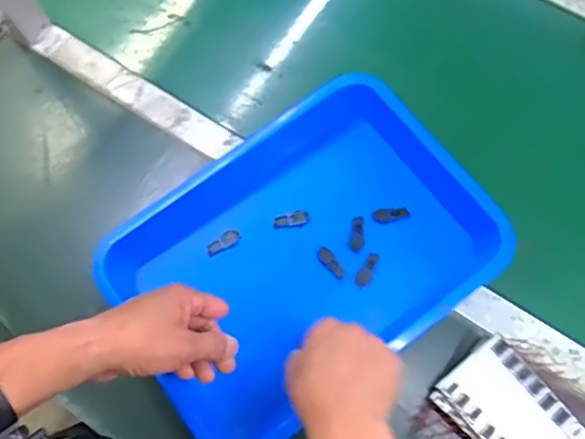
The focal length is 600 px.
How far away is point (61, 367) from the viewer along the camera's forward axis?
417 mm

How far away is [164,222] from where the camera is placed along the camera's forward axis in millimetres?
629

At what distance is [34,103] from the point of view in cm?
72.1

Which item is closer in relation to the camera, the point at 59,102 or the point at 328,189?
the point at 328,189

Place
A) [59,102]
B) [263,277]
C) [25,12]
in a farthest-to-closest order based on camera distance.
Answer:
[25,12] → [59,102] → [263,277]

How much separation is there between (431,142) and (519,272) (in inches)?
16.13

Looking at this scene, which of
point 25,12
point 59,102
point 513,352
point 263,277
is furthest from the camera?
point 25,12

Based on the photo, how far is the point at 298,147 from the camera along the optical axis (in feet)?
2.175

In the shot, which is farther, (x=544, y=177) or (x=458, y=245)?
(x=544, y=177)

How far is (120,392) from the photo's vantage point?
0.606 metres

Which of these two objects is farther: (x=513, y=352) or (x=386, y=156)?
(x=386, y=156)

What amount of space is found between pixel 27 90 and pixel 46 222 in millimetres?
166

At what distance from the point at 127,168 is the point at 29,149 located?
0.383 ft

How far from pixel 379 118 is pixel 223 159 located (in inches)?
6.88

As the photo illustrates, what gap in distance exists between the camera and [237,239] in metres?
0.649

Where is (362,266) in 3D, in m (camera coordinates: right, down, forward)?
(0.073, 0.049, 0.630)

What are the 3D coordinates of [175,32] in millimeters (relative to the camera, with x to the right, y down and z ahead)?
(-207, -330, 1060)

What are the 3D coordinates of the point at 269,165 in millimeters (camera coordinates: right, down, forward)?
(-26, -59, 658)

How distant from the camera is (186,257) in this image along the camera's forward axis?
2.101 ft

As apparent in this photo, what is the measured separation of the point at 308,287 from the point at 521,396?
0.230m

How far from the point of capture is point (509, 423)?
0.548 metres

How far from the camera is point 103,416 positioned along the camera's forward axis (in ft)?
1.957

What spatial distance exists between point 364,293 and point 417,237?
0.083m
